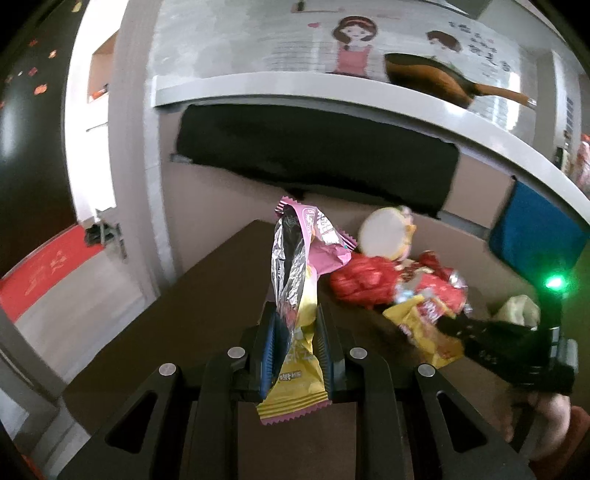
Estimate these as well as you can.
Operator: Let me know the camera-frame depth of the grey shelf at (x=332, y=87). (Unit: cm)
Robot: Approximately 33.0 cm.
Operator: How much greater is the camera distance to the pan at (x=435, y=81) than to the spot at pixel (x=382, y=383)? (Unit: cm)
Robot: Approximately 30.7 cm.
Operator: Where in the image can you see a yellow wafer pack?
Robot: (x=424, y=329)
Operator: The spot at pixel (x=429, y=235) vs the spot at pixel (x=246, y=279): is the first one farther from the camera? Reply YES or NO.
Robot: YES.
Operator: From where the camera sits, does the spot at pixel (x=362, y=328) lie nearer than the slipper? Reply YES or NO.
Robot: Not in frame.
